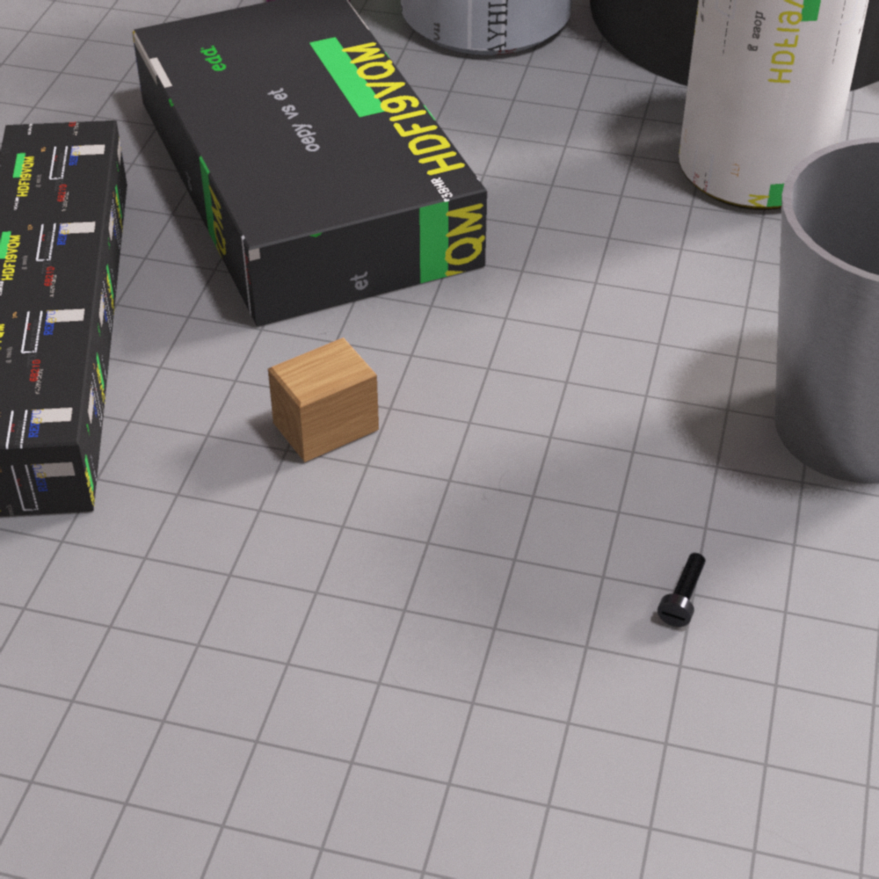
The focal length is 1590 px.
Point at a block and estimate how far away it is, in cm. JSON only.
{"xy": [323, 399], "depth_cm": 55.5}
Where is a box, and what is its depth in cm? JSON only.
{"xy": [56, 308], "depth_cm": 57.8}
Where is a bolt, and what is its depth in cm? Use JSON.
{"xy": [679, 600], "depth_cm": 51.1}
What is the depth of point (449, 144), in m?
0.643
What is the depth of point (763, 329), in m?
0.623
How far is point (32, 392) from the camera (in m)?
0.547
